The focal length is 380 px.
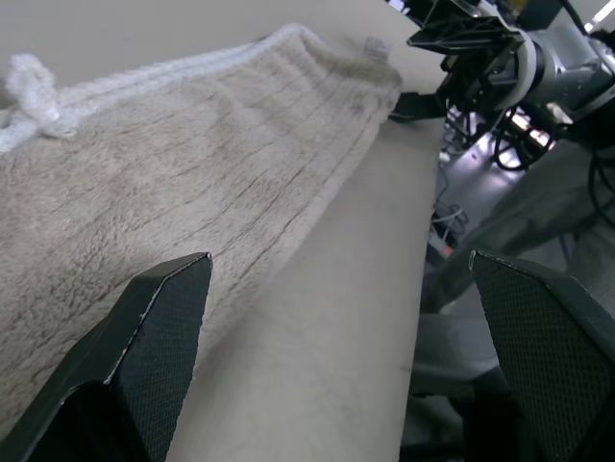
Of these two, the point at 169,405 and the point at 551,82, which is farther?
the point at 551,82

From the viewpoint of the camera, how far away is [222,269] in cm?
14.1

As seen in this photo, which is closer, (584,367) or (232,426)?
(584,367)

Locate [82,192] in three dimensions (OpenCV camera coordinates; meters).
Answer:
(-0.076, -0.014, 0.125)

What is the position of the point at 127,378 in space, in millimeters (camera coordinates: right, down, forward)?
(-28, 23, 58)

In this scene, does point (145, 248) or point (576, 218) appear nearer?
point (145, 248)

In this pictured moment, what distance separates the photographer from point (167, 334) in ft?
0.24

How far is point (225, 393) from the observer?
122 millimetres

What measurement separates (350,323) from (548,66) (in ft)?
0.90

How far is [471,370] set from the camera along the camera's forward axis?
38.3 centimetres

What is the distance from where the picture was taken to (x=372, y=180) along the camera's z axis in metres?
0.24

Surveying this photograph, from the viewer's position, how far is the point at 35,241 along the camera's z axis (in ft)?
0.35

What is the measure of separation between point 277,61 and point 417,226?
0.15m

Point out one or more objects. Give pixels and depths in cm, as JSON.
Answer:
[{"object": "towel", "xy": [193, 184], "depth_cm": 15.4}]

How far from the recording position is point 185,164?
158 millimetres

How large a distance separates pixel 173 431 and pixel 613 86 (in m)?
0.41

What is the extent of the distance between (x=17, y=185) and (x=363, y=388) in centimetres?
14.2

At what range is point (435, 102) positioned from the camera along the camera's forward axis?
0.34 metres
